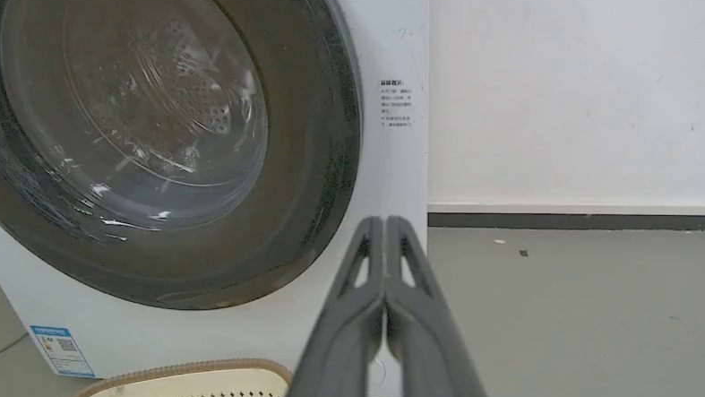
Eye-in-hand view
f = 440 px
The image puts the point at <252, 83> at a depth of 19 inches.
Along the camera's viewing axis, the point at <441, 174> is 40 inches out.
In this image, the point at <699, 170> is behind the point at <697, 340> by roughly 8 inches.
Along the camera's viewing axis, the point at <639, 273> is 34 inches out.
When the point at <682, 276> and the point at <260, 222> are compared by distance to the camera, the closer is the point at <260, 222>.
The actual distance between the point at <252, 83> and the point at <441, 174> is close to 24 inches.
